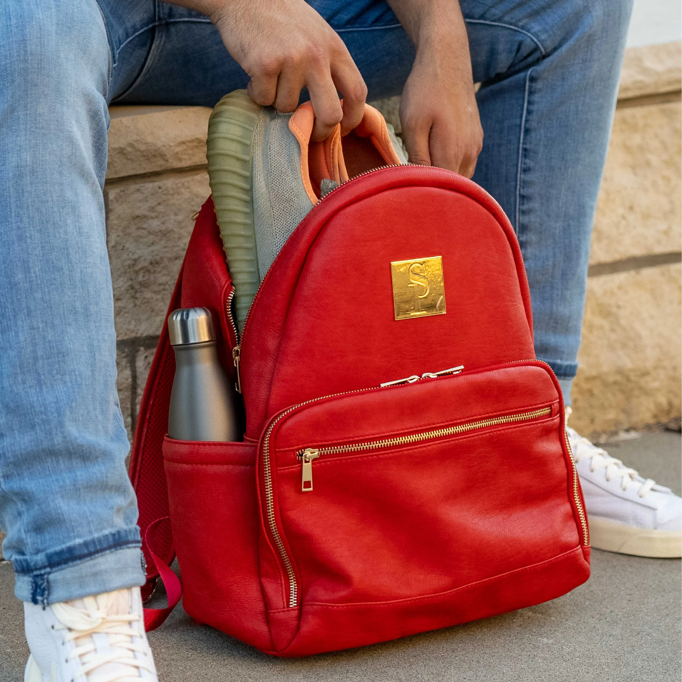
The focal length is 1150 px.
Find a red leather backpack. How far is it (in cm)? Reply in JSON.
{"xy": [369, 432], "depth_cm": 106.7}
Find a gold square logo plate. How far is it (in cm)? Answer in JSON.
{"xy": [418, 288], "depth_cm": 109.4}
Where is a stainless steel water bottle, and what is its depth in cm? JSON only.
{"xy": [200, 381], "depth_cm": 110.2}
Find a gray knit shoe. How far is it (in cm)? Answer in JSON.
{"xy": [276, 178], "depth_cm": 112.1}
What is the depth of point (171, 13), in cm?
123.3
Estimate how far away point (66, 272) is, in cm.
96.5
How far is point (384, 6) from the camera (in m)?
1.355
